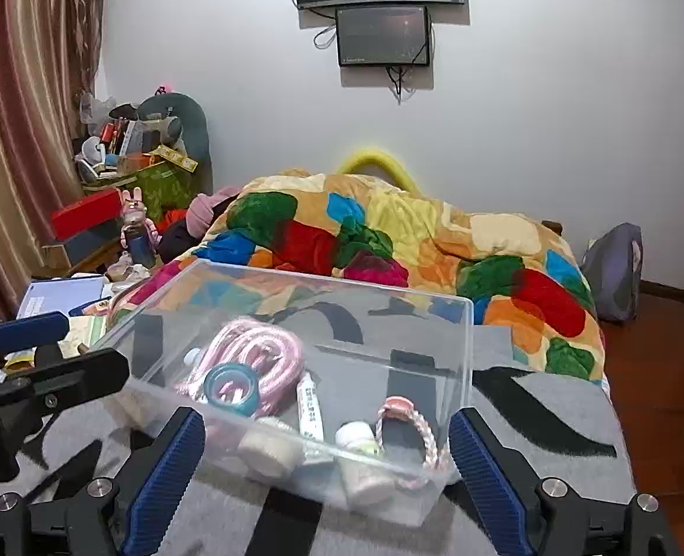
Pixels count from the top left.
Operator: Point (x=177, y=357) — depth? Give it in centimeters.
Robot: 30.7 cm
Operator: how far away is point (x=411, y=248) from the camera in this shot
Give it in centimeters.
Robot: 83.2 cm
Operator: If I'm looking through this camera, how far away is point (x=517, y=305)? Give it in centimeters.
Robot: 58.2 cm
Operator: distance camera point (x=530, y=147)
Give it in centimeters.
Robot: 142.2 cm
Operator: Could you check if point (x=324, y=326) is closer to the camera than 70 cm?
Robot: Yes
